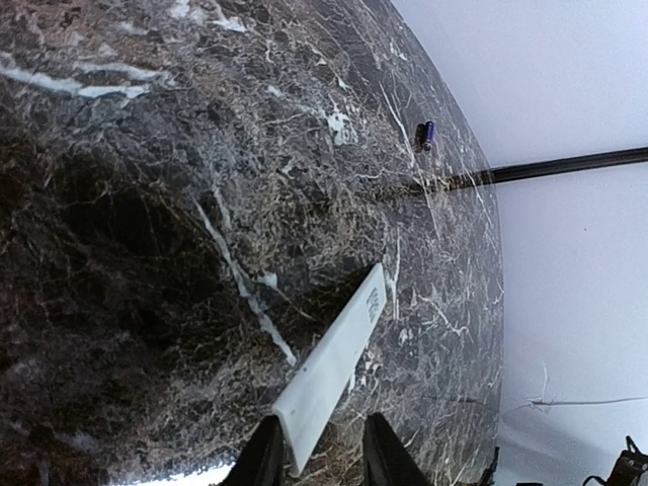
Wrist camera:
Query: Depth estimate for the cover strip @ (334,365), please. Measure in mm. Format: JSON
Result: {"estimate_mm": 130}
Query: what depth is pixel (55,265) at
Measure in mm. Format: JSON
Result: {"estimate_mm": 80}
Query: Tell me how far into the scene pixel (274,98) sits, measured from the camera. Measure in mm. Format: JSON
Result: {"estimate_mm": 163}
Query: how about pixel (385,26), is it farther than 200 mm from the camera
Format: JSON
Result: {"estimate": true}
